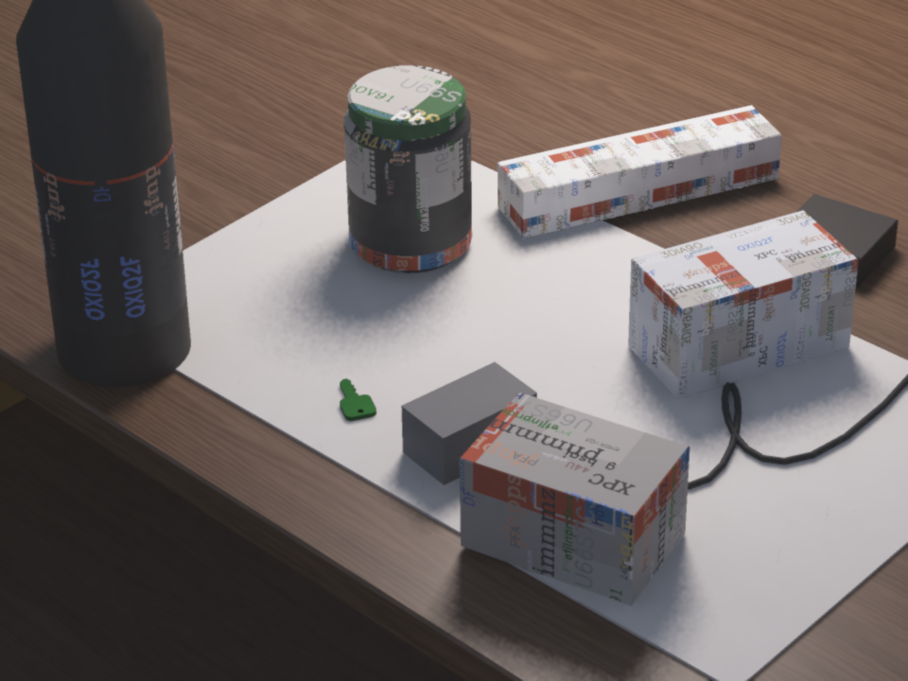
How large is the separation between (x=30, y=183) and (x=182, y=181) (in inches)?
4.34

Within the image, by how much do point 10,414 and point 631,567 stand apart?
69.25 inches

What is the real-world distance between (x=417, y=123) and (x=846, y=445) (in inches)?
13.81

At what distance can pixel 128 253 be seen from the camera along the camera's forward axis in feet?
4.981

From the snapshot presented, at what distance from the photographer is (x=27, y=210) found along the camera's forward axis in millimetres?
1753

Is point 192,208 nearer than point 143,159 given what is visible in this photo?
No

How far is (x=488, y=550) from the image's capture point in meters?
1.430

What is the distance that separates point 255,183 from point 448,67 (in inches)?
8.65

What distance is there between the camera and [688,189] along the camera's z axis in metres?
1.743

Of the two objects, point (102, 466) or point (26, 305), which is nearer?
point (26, 305)

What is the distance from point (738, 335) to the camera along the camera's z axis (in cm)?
154.8

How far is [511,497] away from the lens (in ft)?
4.584

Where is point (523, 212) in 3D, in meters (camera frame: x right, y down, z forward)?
(0.048, -0.089, 1.697)

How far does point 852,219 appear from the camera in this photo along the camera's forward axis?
168.6cm

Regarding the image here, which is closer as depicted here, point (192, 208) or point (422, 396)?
point (422, 396)

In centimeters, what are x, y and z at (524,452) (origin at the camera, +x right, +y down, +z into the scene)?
(4.0, 6.4, 140.5)

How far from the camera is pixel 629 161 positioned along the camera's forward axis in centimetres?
172.1
